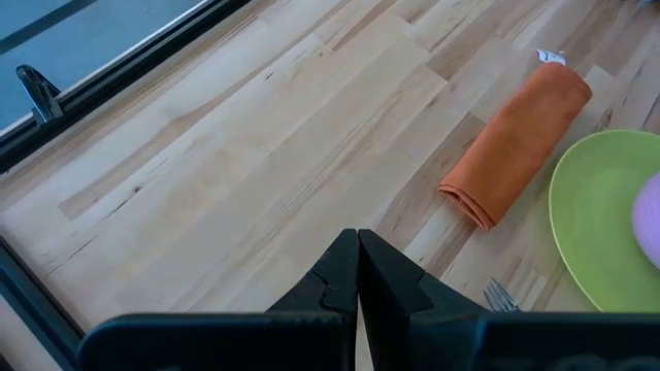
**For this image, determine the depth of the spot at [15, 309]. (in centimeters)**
Roughly 29.5 cm.

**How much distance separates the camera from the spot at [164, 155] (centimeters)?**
Roughly 36.6 cm.

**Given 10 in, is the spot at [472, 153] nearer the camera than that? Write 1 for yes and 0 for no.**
0

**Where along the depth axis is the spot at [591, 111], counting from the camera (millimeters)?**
Roughly 437 mm.

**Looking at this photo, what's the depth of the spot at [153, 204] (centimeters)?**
Roughly 34.6 cm.

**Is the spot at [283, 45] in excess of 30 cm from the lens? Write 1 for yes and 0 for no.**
1

